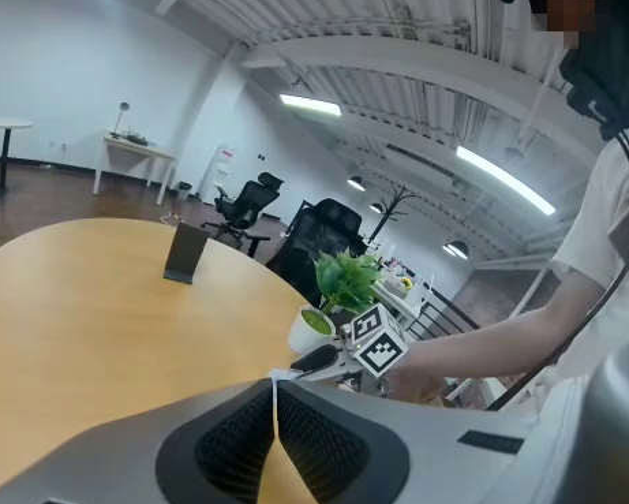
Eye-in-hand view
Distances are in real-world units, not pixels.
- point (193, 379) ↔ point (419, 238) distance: 5.83 meters.
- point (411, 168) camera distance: 4.17 meters.
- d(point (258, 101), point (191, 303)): 4.72 meters.
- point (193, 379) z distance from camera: 0.28 meters.
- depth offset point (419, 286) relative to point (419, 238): -3.27 meters.
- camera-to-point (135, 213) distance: 1.92 meters.
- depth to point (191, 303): 0.43 meters.
